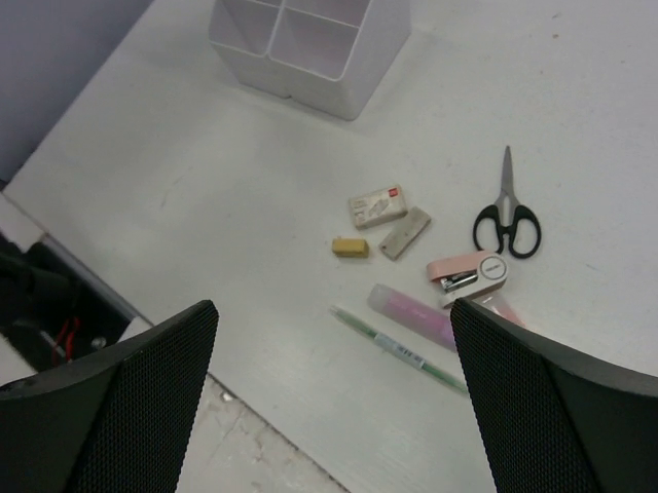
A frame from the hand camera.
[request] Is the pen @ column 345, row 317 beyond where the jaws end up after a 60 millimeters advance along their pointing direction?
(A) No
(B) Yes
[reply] B
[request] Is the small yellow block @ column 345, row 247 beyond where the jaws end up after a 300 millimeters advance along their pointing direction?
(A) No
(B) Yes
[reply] A
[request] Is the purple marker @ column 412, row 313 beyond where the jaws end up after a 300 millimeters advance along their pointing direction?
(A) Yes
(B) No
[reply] B
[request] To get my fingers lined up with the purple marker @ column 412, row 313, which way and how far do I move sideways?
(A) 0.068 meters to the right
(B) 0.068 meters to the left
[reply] A
